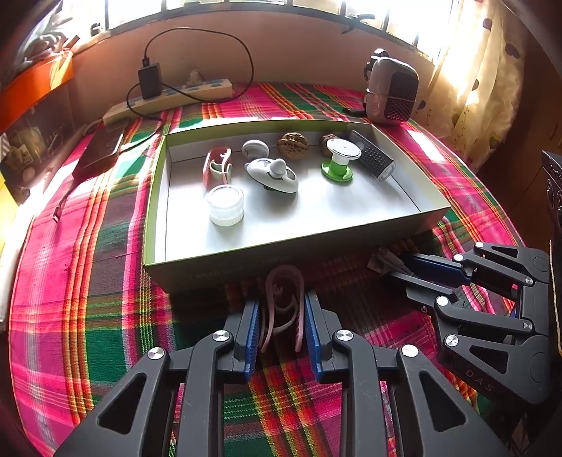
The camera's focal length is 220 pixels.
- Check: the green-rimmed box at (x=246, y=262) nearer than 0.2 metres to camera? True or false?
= True.
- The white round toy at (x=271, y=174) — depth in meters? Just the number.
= 0.164
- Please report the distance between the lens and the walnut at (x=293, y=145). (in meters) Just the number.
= 0.194
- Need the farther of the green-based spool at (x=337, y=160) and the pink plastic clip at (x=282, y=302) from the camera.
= green-based spool
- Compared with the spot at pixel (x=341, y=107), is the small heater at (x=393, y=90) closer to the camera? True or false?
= True.
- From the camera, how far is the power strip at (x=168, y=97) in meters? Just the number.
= 0.284
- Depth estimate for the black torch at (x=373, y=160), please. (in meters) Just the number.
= 0.202
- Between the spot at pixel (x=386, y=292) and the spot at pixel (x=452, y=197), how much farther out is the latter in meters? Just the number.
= 0.087
